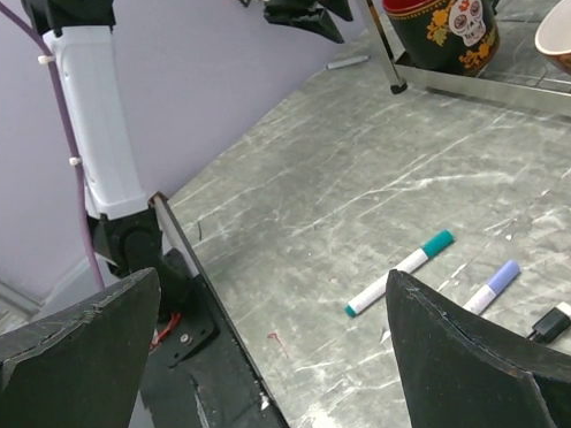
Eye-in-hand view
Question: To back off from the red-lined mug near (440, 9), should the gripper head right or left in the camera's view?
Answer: Left

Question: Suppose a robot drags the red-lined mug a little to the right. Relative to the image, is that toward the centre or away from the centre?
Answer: Away from the centre

